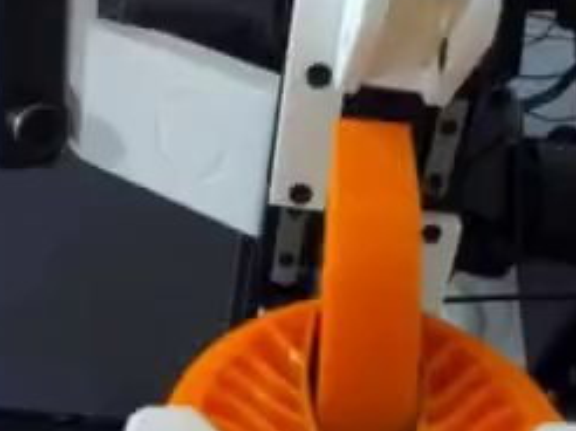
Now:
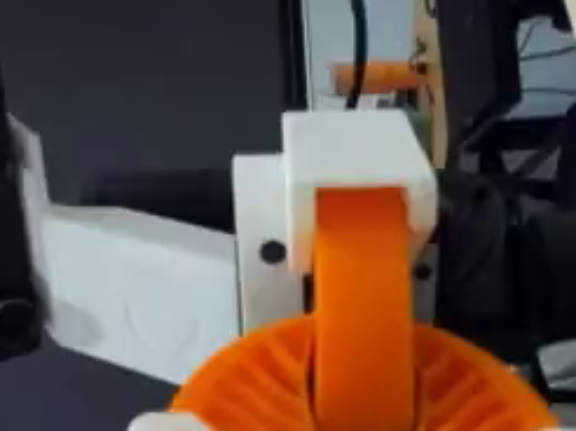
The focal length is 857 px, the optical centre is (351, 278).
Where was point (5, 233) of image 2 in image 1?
[45, 32]
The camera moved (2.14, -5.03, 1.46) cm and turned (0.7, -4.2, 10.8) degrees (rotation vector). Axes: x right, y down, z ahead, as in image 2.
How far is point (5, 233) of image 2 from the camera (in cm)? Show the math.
In image 1: (45, 32)
Lens distortion: small
Without the rotation = (45, 32) rotated by (-0.7, 4.2, -10.8) degrees = (76, 103)
Shift in y = 103 - 233 = -130 px
Pixels from centre = 103 - 278 = -175 px
Depth = (focal length × move down - pixels from centre × move ahead) / shift = (857 × (-5.03) - (-175) × 1.46) / (-130) = (-4310.71 - (-255.5)) / (-130) = -4055.21 / (-130) = 31.2 cm
